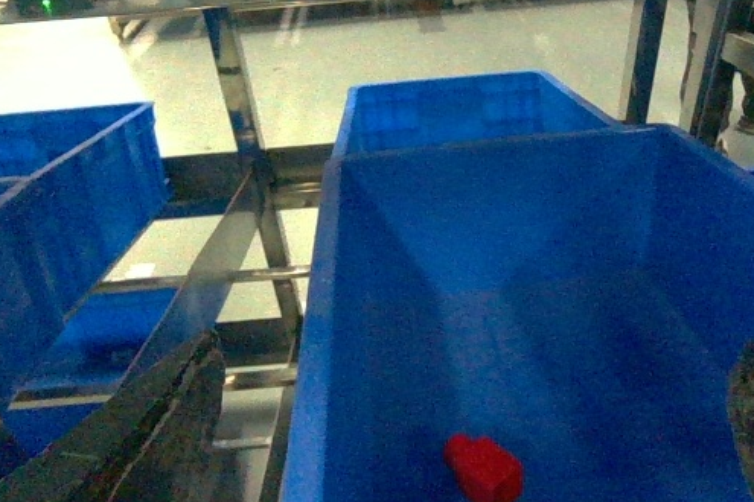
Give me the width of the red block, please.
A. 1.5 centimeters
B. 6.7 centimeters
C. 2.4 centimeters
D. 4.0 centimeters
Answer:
D
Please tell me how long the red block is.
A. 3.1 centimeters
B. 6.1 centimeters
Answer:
B
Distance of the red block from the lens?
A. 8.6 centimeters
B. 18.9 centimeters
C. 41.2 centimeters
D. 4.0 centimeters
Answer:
C
